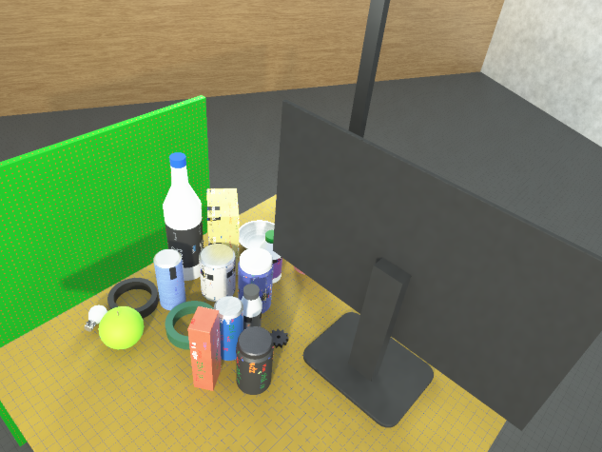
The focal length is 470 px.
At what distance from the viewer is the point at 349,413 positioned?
85.4 centimetres

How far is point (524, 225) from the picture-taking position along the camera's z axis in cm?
57.2

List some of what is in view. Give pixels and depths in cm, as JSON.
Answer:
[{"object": "jar", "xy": [256, 274], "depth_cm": 92.3}, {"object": "monitor", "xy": [428, 278], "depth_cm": 71.7}, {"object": "bottle", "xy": [251, 306], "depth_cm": 88.7}, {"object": "box", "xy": [223, 219], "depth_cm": 97.5}]

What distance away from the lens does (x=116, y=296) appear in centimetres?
99.9

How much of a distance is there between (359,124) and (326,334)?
1452 millimetres

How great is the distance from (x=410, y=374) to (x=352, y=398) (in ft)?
0.43

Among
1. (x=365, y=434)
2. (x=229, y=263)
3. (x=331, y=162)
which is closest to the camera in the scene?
(x=331, y=162)

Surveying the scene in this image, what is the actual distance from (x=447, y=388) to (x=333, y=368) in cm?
22.3

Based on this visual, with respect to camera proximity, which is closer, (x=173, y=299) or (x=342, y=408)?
(x=342, y=408)

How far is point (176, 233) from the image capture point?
973mm

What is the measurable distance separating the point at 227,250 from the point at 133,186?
0.57 meters

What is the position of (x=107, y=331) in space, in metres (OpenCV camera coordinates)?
(-0.354, 0.193, 0.869)

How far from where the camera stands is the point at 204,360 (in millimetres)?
805

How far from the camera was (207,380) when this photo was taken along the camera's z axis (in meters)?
0.84

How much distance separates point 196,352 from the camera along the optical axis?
2.608 ft

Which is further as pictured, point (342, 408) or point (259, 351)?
point (342, 408)

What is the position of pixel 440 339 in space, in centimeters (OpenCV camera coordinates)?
(22.3, 18.1, 75.6)

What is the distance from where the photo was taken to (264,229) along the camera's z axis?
119.8 centimetres
